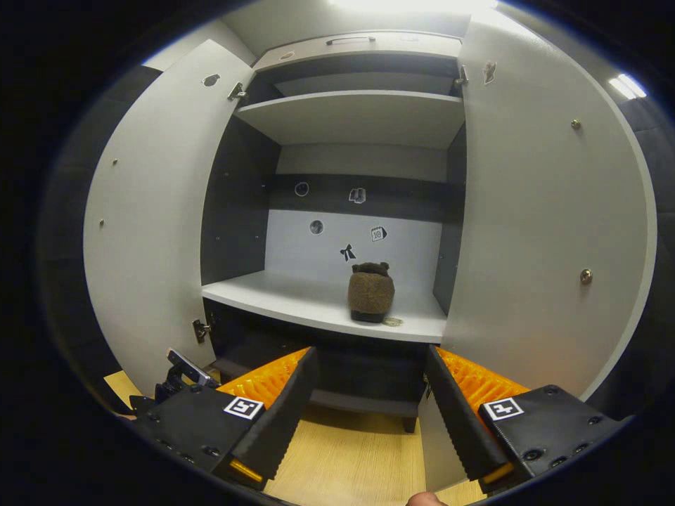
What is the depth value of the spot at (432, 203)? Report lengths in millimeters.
About 532mm

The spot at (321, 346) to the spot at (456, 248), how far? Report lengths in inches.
About 16.7in

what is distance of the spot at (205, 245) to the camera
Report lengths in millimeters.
About 407mm

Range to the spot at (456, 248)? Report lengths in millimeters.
About 381mm

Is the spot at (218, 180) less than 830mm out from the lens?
Yes

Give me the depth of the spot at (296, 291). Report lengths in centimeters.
About 48.7cm

